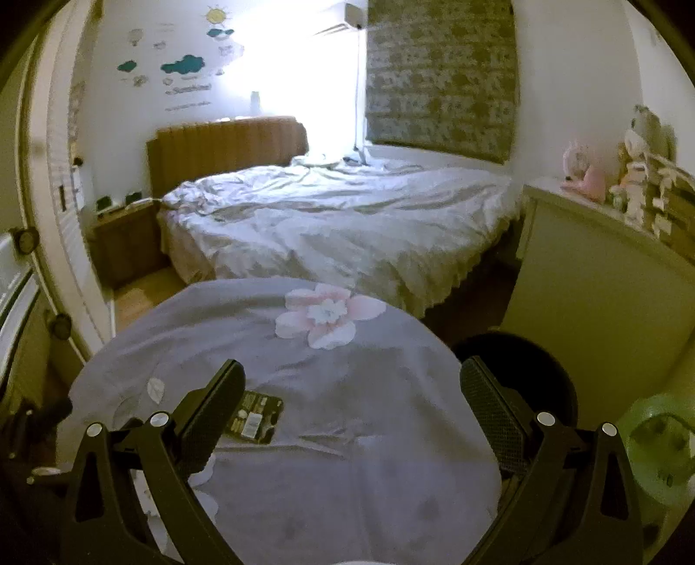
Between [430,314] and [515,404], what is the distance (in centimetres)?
87.3

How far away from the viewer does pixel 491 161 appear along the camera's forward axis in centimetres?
144.4

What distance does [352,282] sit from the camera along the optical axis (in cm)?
64.8

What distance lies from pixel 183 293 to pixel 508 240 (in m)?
1.711

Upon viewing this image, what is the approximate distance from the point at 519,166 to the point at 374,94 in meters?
1.293

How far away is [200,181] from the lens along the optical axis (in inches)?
69.81

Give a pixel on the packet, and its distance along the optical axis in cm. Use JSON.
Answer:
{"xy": [256, 418], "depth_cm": 27.6}

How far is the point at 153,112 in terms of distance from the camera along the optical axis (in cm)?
140.7

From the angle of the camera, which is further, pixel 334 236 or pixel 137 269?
pixel 137 269

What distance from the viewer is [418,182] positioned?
155.9cm

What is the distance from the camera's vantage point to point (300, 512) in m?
0.185

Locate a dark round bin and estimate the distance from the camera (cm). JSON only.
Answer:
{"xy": [521, 370], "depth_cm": 44.9}

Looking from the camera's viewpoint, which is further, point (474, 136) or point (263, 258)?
point (474, 136)

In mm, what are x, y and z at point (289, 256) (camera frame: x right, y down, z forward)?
(-170, -96, 745)

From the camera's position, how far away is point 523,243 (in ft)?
1.796

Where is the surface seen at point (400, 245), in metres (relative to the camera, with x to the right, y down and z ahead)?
(0.158, -0.141, 0.821)

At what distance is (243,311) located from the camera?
1.438 ft

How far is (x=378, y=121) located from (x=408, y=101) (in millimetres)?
337

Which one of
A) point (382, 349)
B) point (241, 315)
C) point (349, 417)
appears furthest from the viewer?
point (241, 315)
